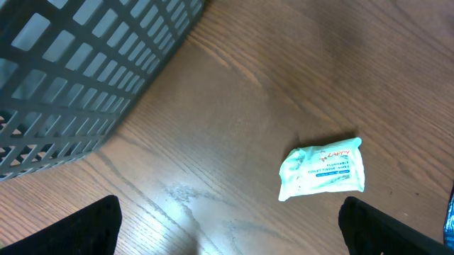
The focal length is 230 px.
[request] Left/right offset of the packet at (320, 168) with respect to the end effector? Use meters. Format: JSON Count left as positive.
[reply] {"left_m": -0.136}
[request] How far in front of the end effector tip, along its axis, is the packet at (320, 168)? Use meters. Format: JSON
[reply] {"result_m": 0.206}
